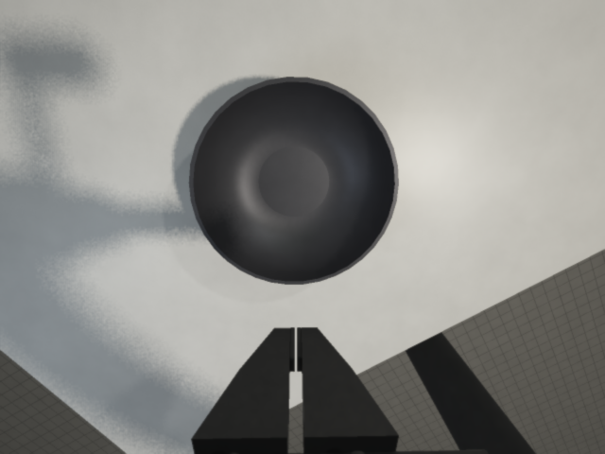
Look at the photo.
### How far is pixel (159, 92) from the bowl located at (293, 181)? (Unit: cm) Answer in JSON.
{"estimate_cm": 12.5}

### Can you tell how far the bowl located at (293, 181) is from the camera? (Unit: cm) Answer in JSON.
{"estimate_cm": 25.5}

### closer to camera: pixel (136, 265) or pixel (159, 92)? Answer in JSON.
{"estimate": "pixel (159, 92)"}

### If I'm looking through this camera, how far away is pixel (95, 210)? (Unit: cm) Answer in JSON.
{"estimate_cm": 25.6}

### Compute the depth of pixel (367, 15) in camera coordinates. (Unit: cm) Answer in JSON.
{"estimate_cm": 22.3}

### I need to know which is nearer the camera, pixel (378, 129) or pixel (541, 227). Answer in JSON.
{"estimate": "pixel (378, 129)"}

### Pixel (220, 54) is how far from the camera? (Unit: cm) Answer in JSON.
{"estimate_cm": 22.4}

